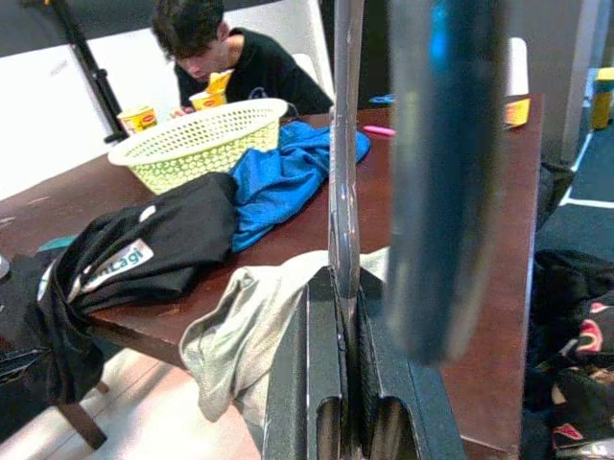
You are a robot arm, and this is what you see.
[INFO] measured depth of the spot at 139,113: 36 inches
[INFO] depth reading for the person near 241,57: 44 inches
[INFO] the spot at 173,165 z distance from camera: 21 inches
[INFO] the spot at 165,232 camera range: 17 inches
[INFO] distance the spot at 49,278 to the person near 241,57: 35 inches
[INFO] the spot at 52,254 observed depth: 18 inches
